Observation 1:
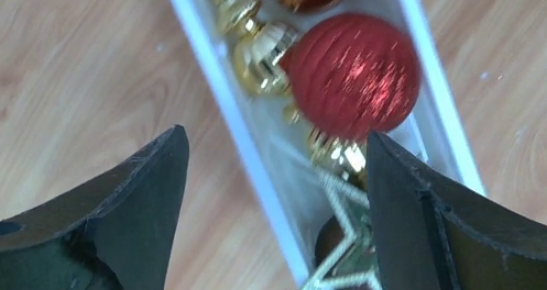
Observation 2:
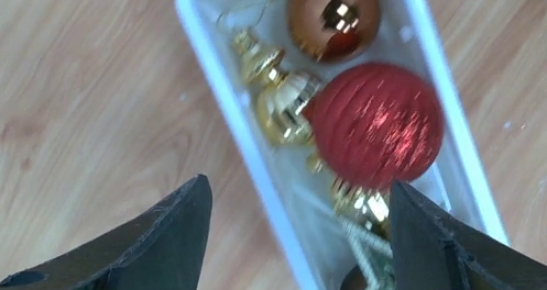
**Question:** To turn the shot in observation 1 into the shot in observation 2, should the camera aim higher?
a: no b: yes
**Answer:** b: yes

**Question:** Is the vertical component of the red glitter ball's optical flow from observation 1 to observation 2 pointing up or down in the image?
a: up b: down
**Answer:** b: down

